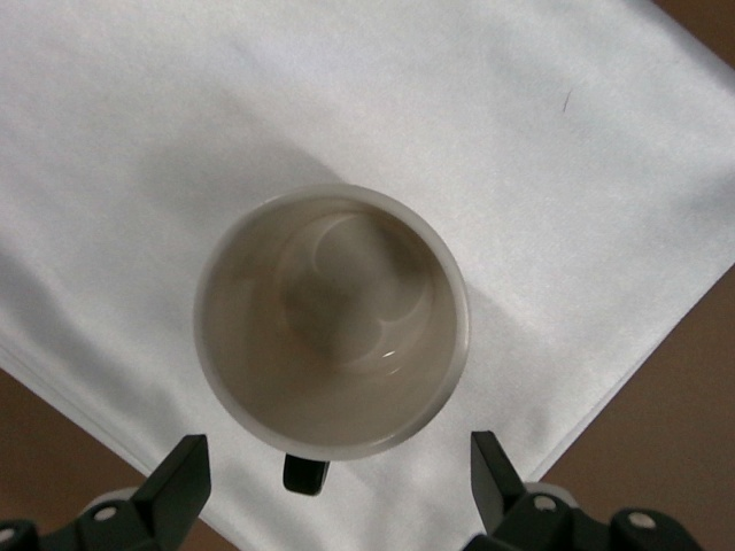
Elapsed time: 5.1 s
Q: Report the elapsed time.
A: The elapsed time is 5.1 s.
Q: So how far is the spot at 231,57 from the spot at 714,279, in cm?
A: They're about 27.0 centimeters apart.
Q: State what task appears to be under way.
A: The gripper seems to be positioned over a mug, likely to pick it up or just after placing it on the cloth.
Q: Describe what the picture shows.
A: A view from above shows an empty white mug with a dark handle on a pale cloth over a brown surface, with two black gripper fingers at the bottom edge.
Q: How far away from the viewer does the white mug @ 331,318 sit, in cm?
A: The white mug @ 331,318 sits about 23.2 centimeters away.
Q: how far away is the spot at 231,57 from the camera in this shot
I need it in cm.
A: Close to 22.6 centimeters.
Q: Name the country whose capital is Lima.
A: Peru
